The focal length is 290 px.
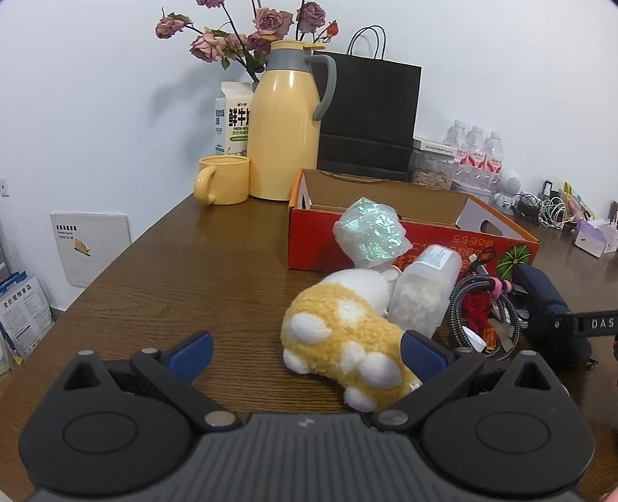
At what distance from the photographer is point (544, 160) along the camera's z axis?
712mm

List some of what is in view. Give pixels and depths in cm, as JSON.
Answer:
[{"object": "yellow thermos jug", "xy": [283, 126], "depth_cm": 48.7}, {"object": "translucent jar", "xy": [423, 288], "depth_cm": 21.3}, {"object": "yellow mug", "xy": [224, 180], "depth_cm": 48.6}, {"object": "black paper bag", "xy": [368, 115], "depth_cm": 61.0}, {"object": "milk carton", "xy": [232, 118], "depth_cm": 55.1}]

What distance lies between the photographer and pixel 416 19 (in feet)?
1.880

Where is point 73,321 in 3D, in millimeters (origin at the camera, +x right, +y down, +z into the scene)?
(-218, 63, 203)

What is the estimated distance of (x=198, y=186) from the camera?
440mm

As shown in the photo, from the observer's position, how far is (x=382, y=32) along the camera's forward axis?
0.599 meters

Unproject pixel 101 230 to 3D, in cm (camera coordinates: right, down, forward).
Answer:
(-72.8, -7.7, 84.8)

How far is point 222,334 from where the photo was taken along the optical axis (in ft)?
0.734

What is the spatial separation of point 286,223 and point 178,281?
0.209 meters

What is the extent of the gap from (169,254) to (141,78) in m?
0.680

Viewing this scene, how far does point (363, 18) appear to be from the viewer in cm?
58.5

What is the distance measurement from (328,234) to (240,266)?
104 mm

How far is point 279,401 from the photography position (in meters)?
0.173

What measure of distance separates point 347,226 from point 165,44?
31.65 inches

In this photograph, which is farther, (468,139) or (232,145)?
(468,139)

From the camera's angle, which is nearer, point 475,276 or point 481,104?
point 475,276

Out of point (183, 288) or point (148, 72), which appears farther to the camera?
point (148, 72)

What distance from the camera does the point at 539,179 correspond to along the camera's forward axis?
742 mm
